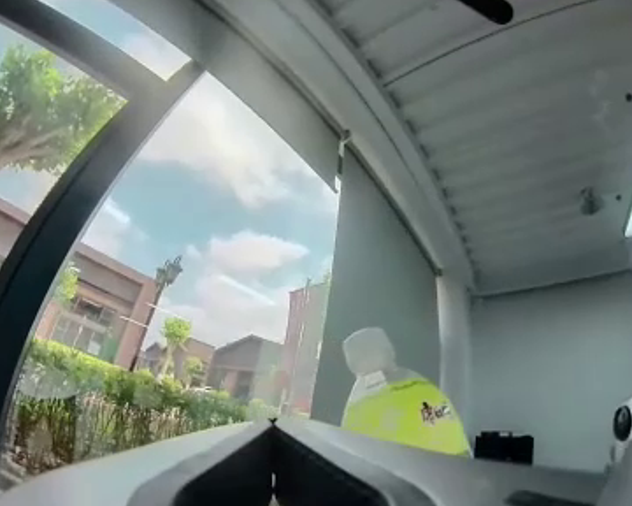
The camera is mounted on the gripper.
(1) Report the depth value at the point at (295, 389). A rough figure will do.
Solution: around 84 cm
(2) More than 100 cm between the camera and the point at (208, 362)?
Solution: no
(3) How far away from the viewer does the point at (58, 209) sit? A rough figure will do.
Solution: around 40 cm
